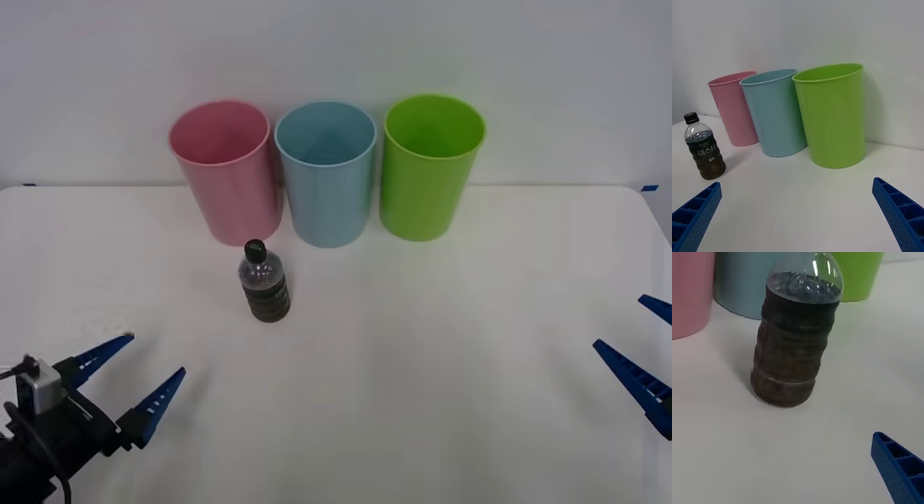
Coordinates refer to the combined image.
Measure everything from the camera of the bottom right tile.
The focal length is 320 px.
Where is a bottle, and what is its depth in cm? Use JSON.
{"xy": [796, 319], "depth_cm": 26.8}
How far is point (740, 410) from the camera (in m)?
0.309
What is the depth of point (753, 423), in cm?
29.5
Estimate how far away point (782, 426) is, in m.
0.295
